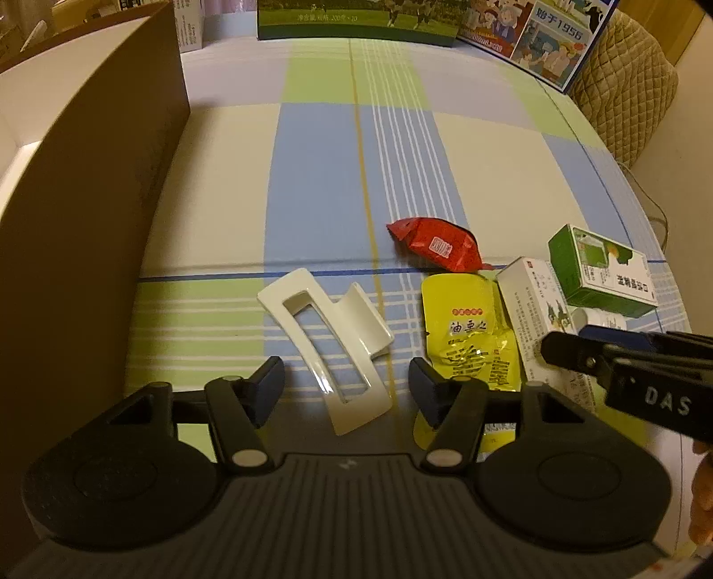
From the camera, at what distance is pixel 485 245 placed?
0.739ft

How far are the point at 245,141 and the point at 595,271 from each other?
0.941 feet

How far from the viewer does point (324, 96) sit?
10.83 inches

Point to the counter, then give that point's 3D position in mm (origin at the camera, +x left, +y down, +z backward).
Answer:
(321, 187), at (19, -67, -227)

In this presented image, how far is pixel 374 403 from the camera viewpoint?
0.501 ft

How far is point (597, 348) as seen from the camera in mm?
118

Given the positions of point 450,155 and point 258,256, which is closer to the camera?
point 258,256

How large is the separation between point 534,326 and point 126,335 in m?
0.238

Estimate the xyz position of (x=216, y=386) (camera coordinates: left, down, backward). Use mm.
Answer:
(41, 32, -94)

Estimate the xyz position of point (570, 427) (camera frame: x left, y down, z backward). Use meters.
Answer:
(-0.053, 0.034, -0.060)

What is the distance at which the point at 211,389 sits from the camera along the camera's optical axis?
0.090 meters

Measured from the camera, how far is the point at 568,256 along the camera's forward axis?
0.676ft

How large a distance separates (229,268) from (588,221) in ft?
1.042

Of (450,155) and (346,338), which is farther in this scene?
(450,155)

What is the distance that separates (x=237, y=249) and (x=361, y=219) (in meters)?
0.084

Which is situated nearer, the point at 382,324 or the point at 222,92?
the point at 382,324

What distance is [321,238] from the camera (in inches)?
8.25

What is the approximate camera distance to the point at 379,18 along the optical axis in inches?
12.47
